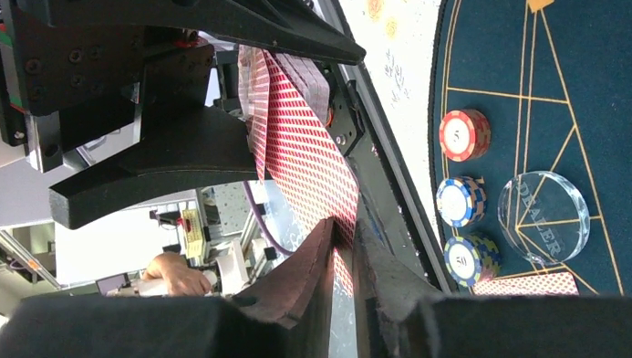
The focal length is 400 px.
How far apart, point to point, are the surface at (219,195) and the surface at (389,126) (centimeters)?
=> It's about 206.1 cm.
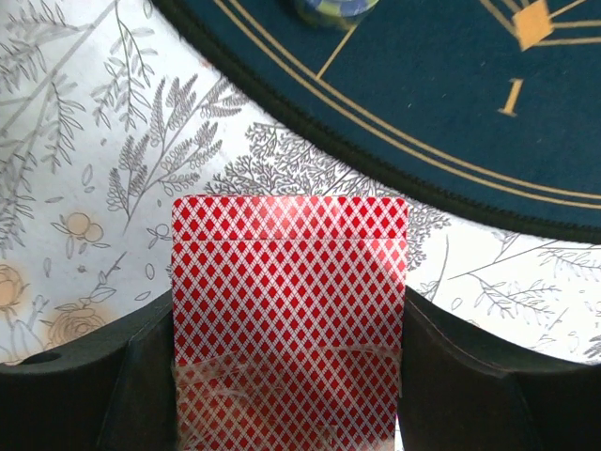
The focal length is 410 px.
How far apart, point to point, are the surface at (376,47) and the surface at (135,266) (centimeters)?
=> It's about 14.5 cm.
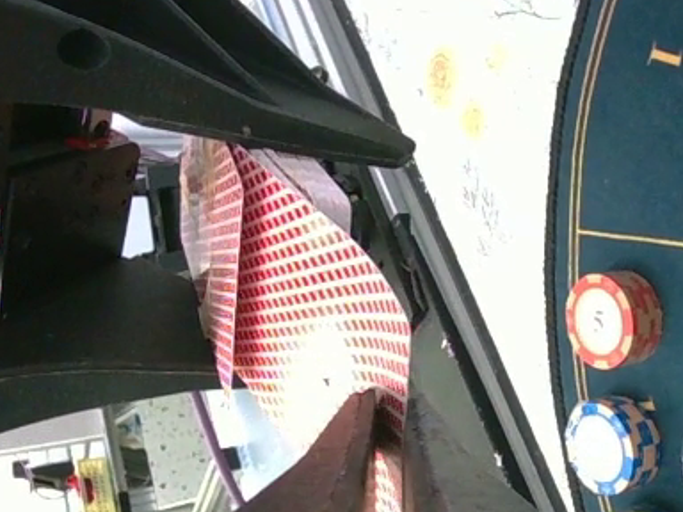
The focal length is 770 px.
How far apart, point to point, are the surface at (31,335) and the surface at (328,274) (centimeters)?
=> It's about 9.0 cm.
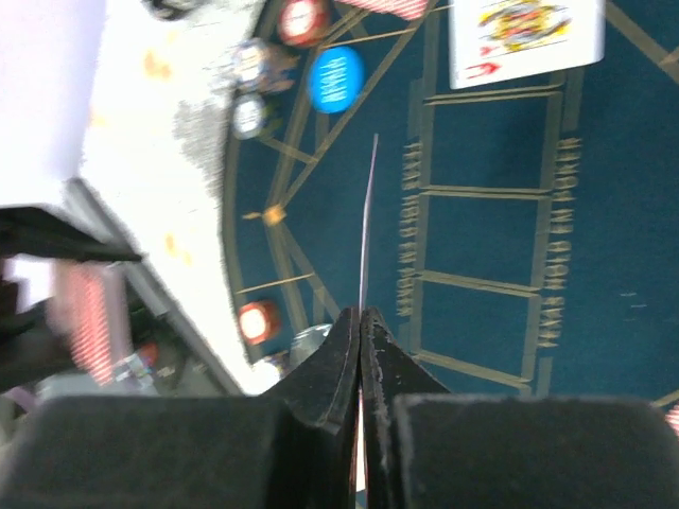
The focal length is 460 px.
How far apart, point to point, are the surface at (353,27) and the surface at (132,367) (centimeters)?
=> It's about 55.7 cm.
